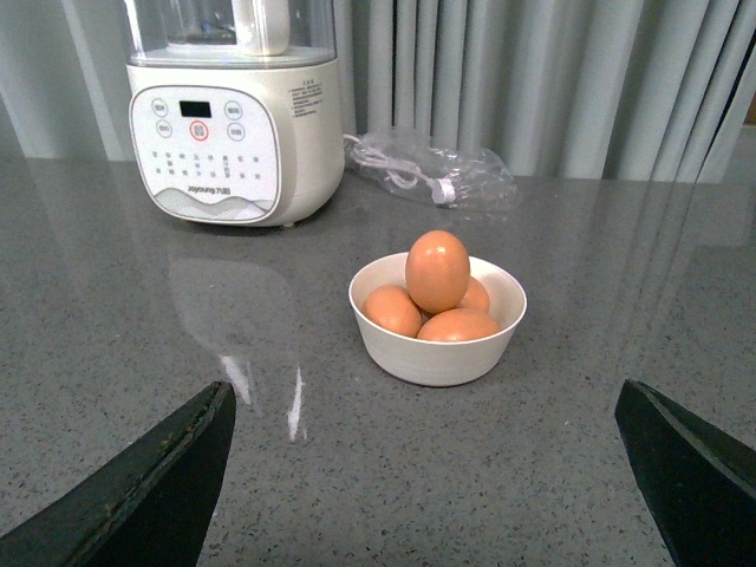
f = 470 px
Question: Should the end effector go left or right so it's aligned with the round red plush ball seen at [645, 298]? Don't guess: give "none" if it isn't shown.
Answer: none

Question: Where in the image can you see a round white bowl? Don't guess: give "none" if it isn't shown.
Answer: [437, 360]

